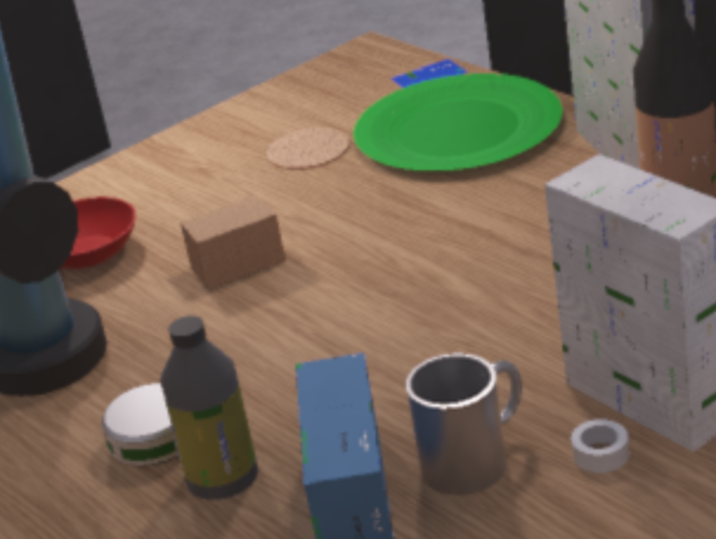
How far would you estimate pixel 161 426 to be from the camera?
1.438 m

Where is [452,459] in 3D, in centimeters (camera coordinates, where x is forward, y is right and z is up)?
(133.3, 7.8, -15.7)

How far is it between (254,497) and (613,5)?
641 millimetres

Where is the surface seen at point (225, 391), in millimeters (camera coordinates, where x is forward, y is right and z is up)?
(1348, -111, -102)

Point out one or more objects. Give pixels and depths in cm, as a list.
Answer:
- box [232, 242]: 168.1 cm
- bottle [206, 414]: 134.8 cm
- can [140, 429]: 144.0 cm

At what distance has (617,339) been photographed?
1367 millimetres

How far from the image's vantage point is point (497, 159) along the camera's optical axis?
181.1 cm

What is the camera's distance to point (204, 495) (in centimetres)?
139.5

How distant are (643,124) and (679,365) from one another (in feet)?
1.104

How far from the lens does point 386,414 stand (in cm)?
146.2

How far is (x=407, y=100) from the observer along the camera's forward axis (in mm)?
1987

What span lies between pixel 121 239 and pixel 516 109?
513mm

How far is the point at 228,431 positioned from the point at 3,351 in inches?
13.11

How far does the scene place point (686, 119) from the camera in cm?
154.4

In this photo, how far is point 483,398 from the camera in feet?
4.303
